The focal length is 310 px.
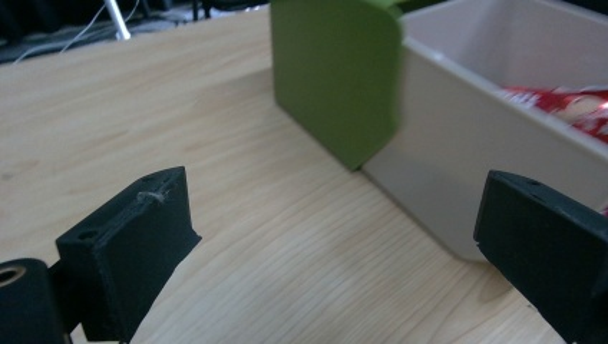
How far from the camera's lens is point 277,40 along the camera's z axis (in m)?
0.262

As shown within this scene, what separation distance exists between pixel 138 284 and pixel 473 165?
159 mm

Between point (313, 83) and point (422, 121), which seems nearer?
point (422, 121)

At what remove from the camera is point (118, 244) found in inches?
2.39

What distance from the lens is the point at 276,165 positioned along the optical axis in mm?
262

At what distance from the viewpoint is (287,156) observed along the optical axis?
26.8 cm

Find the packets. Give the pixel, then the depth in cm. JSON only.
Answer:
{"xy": [567, 103], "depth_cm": 19.4}

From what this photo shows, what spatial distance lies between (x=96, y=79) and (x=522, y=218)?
1.325 ft

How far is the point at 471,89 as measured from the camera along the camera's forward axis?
5.69 inches

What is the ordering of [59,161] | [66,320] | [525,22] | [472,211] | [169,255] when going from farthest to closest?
[59,161] > [525,22] > [472,211] > [169,255] > [66,320]

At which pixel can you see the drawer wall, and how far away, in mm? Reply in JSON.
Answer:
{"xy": [459, 144], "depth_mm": 163}

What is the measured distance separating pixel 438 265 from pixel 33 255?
0.265 m

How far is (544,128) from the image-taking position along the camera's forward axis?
12.5 centimetres

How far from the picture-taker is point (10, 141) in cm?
27.4

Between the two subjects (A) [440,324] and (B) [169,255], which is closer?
(B) [169,255]

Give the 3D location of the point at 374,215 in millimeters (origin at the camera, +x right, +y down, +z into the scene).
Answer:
(52, 32, 229)

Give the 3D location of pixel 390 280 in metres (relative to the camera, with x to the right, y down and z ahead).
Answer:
(0.055, 0.068, 0.196)

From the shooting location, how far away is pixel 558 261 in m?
0.061

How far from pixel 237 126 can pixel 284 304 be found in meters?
0.170

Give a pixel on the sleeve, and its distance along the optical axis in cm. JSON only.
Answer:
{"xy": [337, 70], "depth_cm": 21.3}
